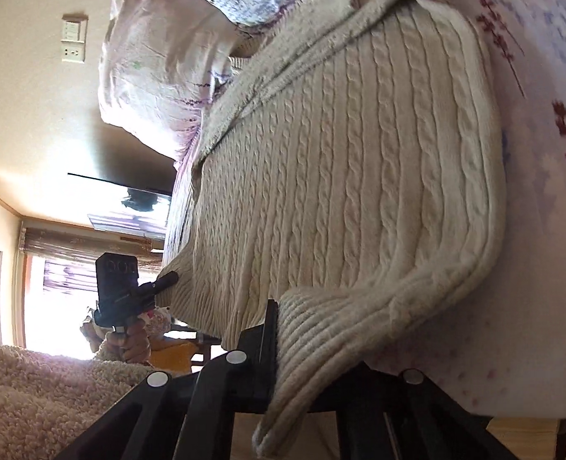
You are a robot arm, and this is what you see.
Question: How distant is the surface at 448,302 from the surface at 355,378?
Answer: It comes to 4.3 cm.

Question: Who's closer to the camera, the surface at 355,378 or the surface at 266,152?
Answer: The surface at 355,378 is nearer the lens.

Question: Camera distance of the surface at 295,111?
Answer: Maybe 21.2 cm.

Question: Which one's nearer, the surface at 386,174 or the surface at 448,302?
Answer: Going with the surface at 448,302.

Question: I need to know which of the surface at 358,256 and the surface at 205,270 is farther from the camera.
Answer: The surface at 205,270.

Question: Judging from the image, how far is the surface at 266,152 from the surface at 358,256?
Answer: I get 15.1 cm.

